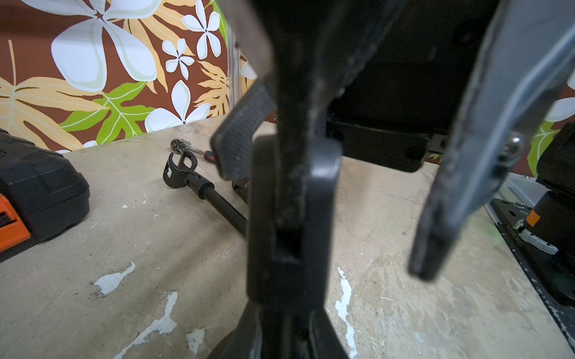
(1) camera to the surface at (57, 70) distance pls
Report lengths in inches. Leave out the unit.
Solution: 14.3
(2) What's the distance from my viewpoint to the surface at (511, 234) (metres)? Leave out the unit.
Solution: 0.282
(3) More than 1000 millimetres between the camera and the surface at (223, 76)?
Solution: No.
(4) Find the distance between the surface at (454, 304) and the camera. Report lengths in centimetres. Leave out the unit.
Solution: 19.7
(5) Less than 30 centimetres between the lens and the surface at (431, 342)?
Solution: Yes.
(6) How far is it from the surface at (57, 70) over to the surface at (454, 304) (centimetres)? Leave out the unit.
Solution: 67.2
